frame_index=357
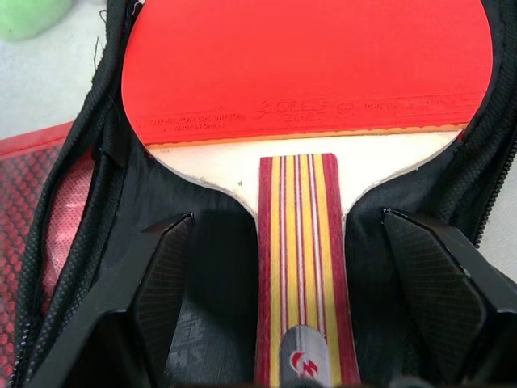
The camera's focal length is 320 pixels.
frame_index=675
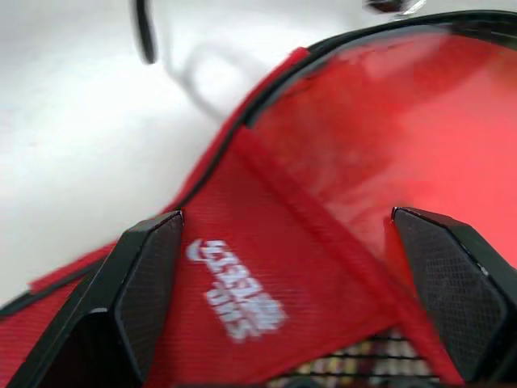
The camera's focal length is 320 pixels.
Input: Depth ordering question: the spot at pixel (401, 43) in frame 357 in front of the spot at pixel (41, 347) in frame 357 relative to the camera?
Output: No.
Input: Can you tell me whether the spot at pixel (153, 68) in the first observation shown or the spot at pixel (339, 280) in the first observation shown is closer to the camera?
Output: The spot at pixel (339, 280) in the first observation shown.
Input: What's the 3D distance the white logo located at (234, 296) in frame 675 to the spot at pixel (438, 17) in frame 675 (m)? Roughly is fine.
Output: 0.15 metres.
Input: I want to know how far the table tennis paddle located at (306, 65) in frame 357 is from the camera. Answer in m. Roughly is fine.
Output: 0.12 metres.
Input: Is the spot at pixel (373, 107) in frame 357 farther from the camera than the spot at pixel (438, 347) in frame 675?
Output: Yes.
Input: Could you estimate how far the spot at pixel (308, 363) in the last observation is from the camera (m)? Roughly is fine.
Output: 0.09 metres.
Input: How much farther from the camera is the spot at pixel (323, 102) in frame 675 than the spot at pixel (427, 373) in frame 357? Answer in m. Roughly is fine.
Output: 0.04 metres.
